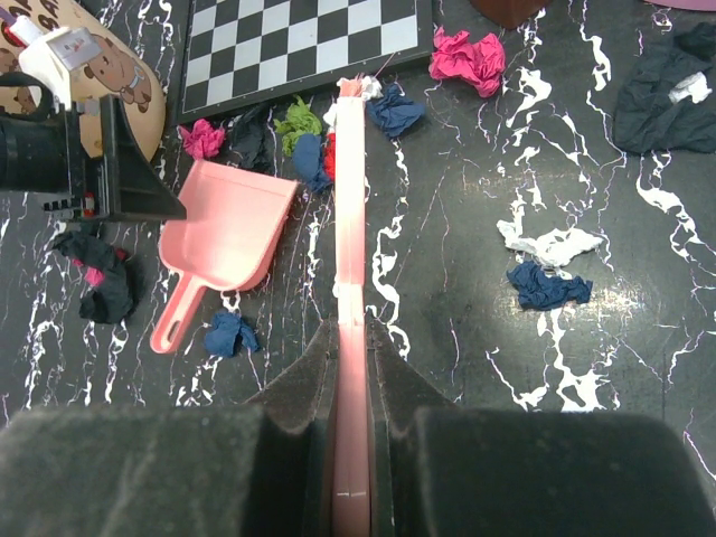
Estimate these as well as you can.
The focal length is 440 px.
**How far does the camera sit from pixel (5,161)?**
31.6cm.

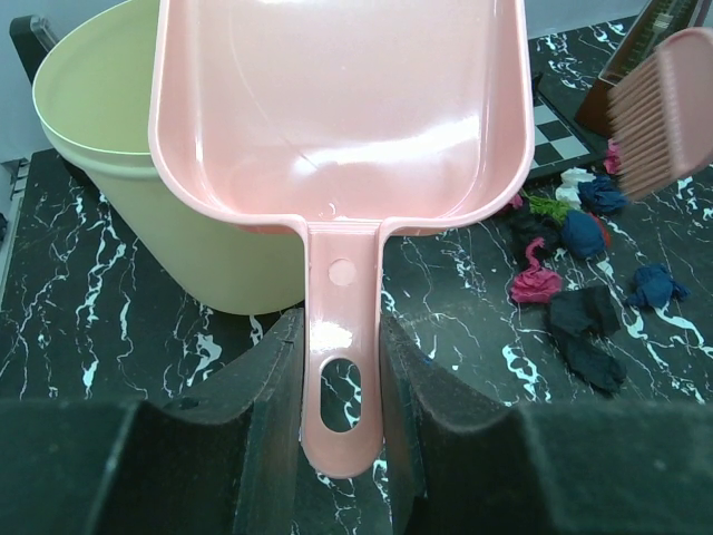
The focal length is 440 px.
**How far does the camera sit from pixel (365,27)?**
18.0cm.

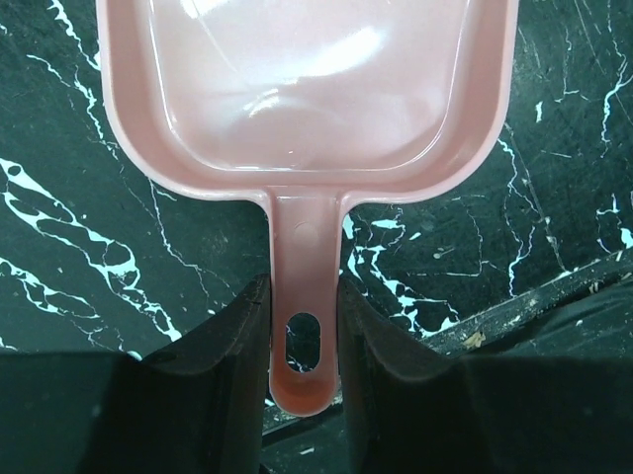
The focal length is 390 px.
**How far does the camera sit from the pink plastic dustpan seen at (307,99)?**
15.4cm.

